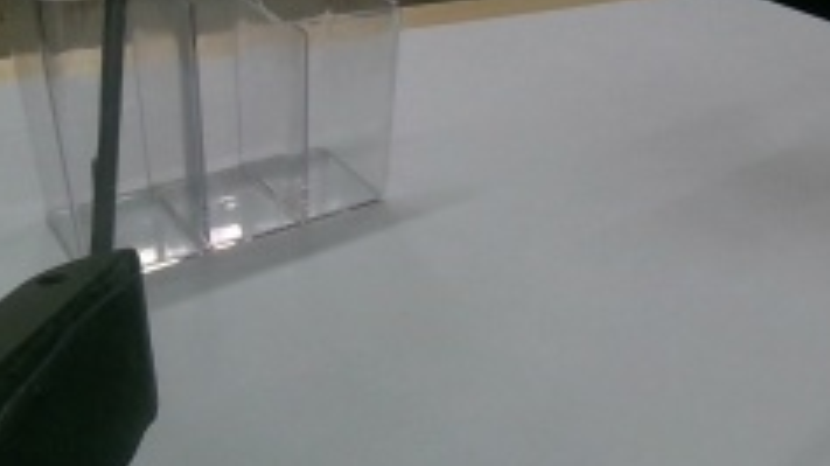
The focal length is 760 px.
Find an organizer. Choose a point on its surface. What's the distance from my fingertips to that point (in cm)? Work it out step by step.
Where the fingertips would meet: at (498, 271), depth ≈ 11.2 cm
Organizer: at (260, 43), depth ≈ 25.2 cm
Forward = object depth − fingertip depth = 25.2 − 11.2 = 14.0 cm
Right of the fingertips ≈ -6.5 cm
Down from the fingertips ≈ -6.7 cm
Straight-line distance = √(forward² + right² + down²) = √(14.0² + (-6.5)² + (-6.7)²) = 16.8 cm
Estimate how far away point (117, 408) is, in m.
0.078
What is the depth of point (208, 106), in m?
0.252
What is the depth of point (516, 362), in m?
0.249
